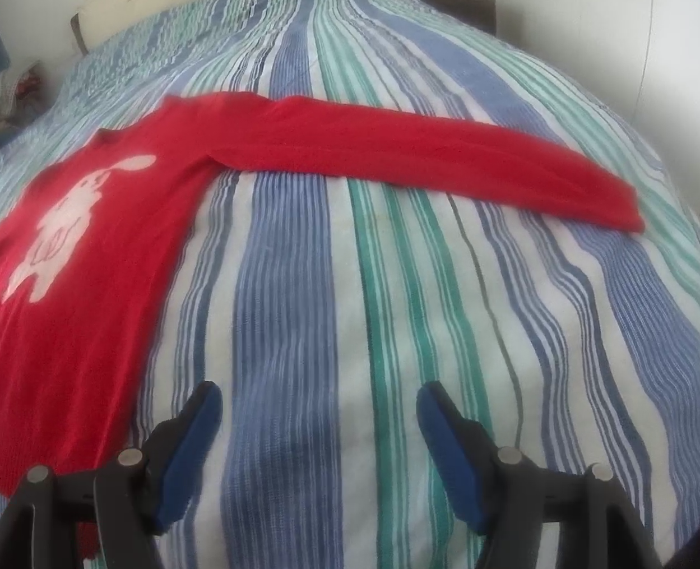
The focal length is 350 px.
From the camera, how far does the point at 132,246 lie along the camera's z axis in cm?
21.2

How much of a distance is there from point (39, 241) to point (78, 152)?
0.703 ft

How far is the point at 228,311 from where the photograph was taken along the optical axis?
0.567 ft

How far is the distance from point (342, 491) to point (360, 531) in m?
0.018

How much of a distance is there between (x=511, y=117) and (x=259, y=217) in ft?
0.764

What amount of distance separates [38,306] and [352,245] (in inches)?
9.58

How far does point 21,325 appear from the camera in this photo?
6.95 inches

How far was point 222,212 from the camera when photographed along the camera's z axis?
0.740 feet

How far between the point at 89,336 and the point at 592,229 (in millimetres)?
324

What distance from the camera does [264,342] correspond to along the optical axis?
0.529ft

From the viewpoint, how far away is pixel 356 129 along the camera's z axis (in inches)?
10.45

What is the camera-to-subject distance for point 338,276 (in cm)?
18.0

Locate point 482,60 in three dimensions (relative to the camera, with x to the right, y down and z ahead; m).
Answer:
(0.167, -0.269, 0.330)

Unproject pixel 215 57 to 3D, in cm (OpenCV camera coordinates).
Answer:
(-27.9, -50.3, 59.5)

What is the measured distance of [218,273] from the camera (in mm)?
191

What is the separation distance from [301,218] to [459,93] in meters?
0.217

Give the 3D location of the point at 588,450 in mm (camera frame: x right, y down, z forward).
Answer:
(105, 69, 110)

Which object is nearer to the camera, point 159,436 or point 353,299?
point 159,436

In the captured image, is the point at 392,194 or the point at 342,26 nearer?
the point at 392,194

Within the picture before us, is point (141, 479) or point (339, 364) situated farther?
point (339, 364)

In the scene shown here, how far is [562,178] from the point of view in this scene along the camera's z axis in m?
0.207

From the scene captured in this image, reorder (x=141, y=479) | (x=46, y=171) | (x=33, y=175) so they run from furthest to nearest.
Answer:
(x=33, y=175), (x=46, y=171), (x=141, y=479)

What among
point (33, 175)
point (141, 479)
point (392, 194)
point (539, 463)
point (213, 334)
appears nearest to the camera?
point (141, 479)
